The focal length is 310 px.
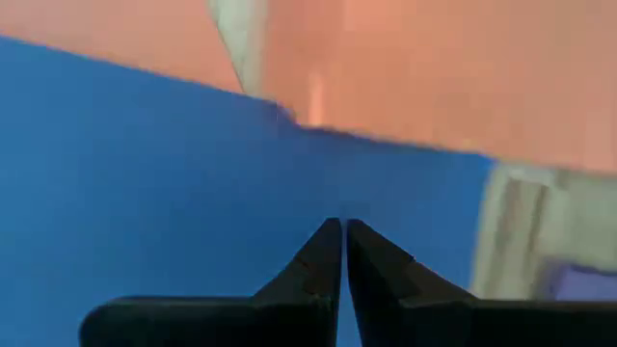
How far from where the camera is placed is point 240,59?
93 mm

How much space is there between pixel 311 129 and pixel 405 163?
0.130ft

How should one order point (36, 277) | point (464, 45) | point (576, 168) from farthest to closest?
1. point (576, 168)
2. point (464, 45)
3. point (36, 277)

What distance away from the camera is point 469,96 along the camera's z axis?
0.412 feet

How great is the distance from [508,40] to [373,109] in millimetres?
73

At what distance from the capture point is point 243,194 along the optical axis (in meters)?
0.098

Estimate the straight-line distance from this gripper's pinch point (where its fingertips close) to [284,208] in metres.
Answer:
0.022

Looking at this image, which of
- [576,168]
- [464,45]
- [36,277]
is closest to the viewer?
[36,277]

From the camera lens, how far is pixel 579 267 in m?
0.166

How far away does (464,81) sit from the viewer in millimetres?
124

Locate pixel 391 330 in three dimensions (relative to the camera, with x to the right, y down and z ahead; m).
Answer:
(0.016, 0.030, 0.061)

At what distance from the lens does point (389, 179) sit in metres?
0.116

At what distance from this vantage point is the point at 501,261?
0.143 metres

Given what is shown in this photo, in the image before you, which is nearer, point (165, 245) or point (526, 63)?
point (165, 245)

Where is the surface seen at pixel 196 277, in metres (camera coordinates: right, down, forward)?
(-0.035, 0.031, 0.095)

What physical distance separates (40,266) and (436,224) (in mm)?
130

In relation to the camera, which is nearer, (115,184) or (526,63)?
(115,184)

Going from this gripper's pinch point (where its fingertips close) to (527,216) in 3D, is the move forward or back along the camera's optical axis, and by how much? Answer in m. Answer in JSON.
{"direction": "forward", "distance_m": 0.036}

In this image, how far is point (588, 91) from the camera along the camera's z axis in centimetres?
15.2

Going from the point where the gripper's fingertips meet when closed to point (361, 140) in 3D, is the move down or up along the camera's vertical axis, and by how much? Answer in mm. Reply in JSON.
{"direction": "up", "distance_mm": 32}

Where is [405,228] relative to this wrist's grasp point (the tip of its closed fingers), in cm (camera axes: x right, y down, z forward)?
(2.6, 0.1, 1.1)

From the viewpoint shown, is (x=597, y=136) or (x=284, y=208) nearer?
(x=284, y=208)

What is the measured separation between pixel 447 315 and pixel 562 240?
0.162m

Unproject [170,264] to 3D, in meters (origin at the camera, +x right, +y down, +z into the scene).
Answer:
(-0.042, 0.026, 0.092)

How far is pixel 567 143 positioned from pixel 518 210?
0.145 ft

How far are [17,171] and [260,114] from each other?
2.50 inches

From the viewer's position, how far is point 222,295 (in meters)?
0.098
